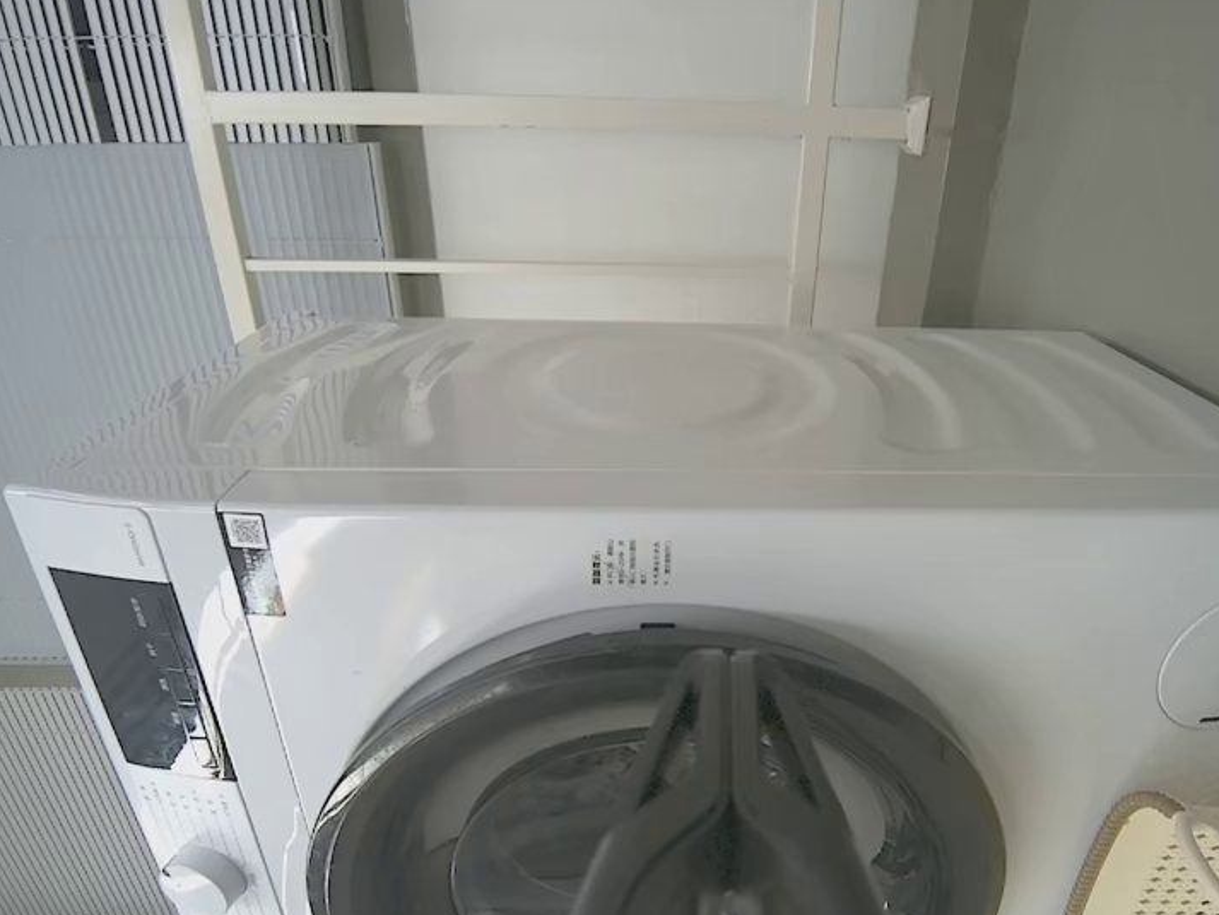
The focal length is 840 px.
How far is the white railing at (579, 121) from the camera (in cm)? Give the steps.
True span ≈ 88.8 cm
Edge pixels: (185, 131), (928, 113)
Span in pixels = √((928 - 185)² + (131 - 113)²) = 743 px
Distance from the camera = focal length × true span / span in pixels = 840 × 88.8 / 743 = 100.4 cm
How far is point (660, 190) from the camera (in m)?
1.089
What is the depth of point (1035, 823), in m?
0.566
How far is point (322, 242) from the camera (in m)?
1.111
